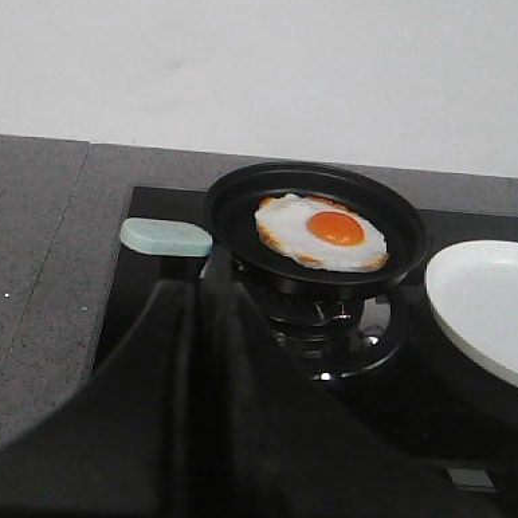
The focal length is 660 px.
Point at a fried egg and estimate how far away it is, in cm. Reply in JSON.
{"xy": [314, 231], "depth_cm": 48.8}
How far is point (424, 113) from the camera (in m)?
0.744
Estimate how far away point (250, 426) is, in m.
0.072
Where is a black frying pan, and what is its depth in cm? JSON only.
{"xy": [236, 193], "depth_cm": 53.3}
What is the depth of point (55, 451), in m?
0.064
